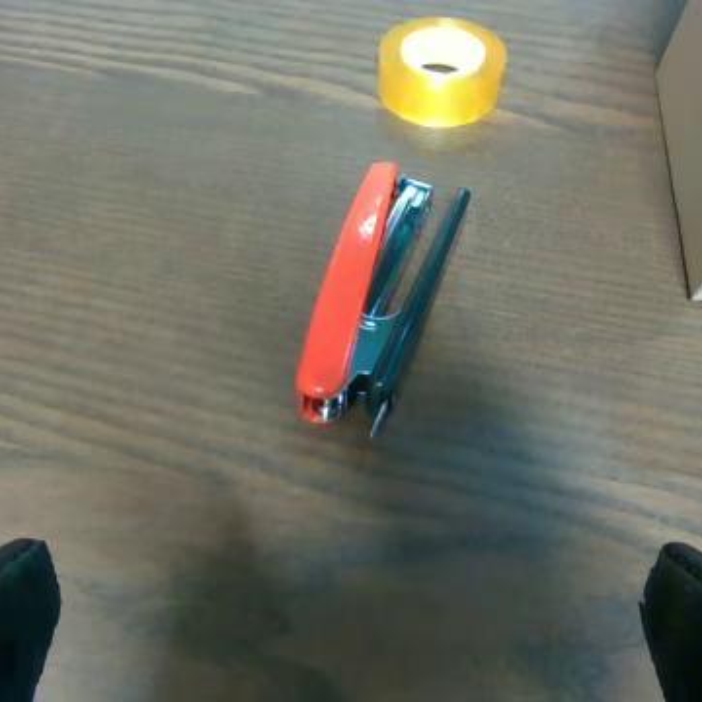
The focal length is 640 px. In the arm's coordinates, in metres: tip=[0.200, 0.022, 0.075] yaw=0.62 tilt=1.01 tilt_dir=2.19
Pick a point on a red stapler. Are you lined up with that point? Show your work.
Red stapler: pixel (361, 344)
Going straight down, the gripper lands at: (339, 649)
Gap right in the image ~ 0.005 m
Gap up in the image ~ 0.084 m
Image right, in the arm's axes = (cos(yaw), sin(yaw)) = (cos(0.62), sin(0.62)) = (0.814, 0.581)
Image up, in the arm's axes = (-sin(yaw), cos(yaw)) = (-0.581, 0.814)
Move = gap right * image right + gap up * image up = 0.005 * (0.814, 0.581) + 0.084 * (-0.581, 0.814) = (-0.045, 0.071) m
Target = tip + move = (0.200, 0.022) + (-0.045, 0.071) = (0.155, 0.093) m
Length of the move = sqrt((-0.045)**2 + 0.071**2) = 0.084 m
Lined up (within 0.02 m)? 0.084 >= 0.02, so no
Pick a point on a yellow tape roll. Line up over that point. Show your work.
Yellow tape roll: pixel (443, 55)
Going straight down, the gripper lands at: (339, 649)
Gap right in the image ~ 0.041 m
Gap up in the image ~ 0.240 m
Image right, in the arm's axes = (cos(yaw), sin(yaw)) = (cos(0.62), sin(0.62)) = (0.814, 0.581)
Image up, in the arm's axes = (-sin(yaw), cos(yaw)) = (-0.581, 0.814)
Move = gap right * image right + gap up * image up = 0.041 * (0.814, 0.581) + 0.240 * (-0.581, 0.814) = (-0.106, 0.219) m
Target = tip + move = (0.200, 0.022) + (-0.106, 0.219) = (0.094, 0.241) m
Length of the move = sqrt((-0.106)**2 + 0.219**2) = 0.243 m
Lined up to begin with (within 0.02 m)? 0.243 >= 0.02, so no
